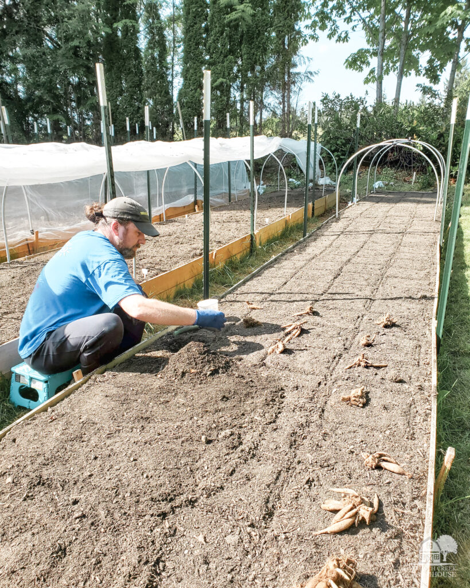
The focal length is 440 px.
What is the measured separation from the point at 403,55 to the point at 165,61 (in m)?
10.9

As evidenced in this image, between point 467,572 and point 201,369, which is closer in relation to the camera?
point 467,572

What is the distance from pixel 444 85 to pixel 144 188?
59.8 ft

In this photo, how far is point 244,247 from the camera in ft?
20.6

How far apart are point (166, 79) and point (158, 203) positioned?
45.5 feet

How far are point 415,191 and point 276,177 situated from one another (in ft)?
17.5

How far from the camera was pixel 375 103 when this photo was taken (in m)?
17.4

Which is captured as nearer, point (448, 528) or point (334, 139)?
point (448, 528)

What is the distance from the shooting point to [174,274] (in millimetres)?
4727

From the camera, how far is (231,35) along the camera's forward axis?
19.5 meters

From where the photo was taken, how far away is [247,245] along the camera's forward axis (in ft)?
20.8

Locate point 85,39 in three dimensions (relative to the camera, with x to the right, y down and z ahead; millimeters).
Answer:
(-6510, -11080, 19078)

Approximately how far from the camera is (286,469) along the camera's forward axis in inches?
76.1

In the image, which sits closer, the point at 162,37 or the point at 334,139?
the point at 334,139

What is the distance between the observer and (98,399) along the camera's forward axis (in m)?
2.42

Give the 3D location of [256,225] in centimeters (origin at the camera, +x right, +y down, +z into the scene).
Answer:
(38, -121, 779)

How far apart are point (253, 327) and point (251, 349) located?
1.49ft

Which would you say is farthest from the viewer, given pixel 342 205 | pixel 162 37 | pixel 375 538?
pixel 162 37

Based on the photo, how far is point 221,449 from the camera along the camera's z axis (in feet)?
6.70

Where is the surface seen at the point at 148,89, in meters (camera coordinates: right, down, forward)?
(-4.09, -9.72, 20.78)

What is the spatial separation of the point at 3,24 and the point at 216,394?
74.6 feet

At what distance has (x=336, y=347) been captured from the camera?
10.3 ft

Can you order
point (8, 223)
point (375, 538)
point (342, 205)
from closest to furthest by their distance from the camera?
point (375, 538), point (8, 223), point (342, 205)
